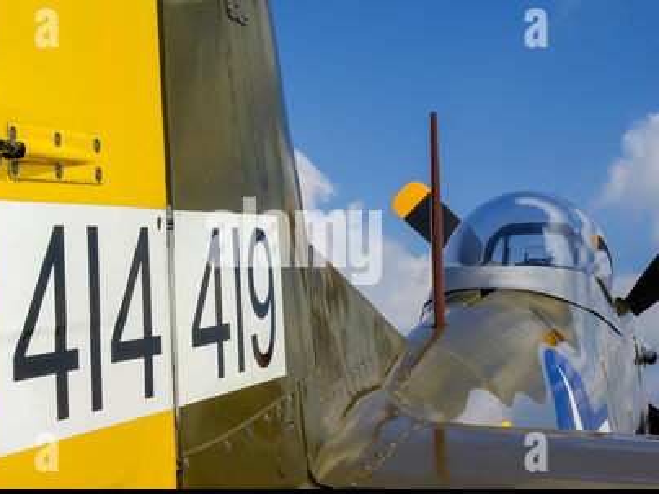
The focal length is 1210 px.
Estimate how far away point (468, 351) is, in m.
4.698
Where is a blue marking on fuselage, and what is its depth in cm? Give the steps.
Position in the image: (565, 395)
Edges: (545, 351), (591, 429)
Size in pixels = sqrt((591 - 545)**2 + (429 - 351)**2) = 91 px
Real size ~ 37.4 cm
Distance = focal length * real size / size in pixels = 1210 * 37.4 / 91 = 497.3 cm
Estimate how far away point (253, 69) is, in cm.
336.6
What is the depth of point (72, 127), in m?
2.881
